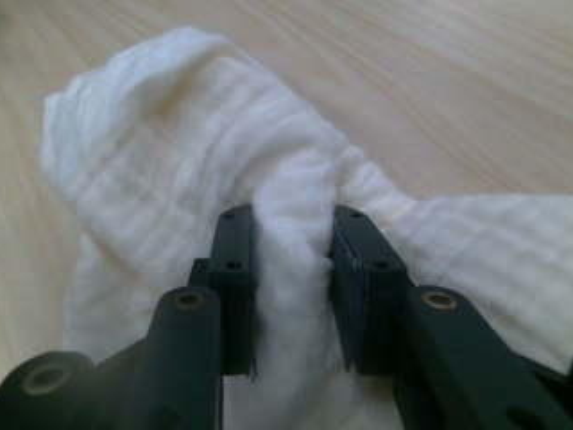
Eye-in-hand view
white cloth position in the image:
column 235, row 169
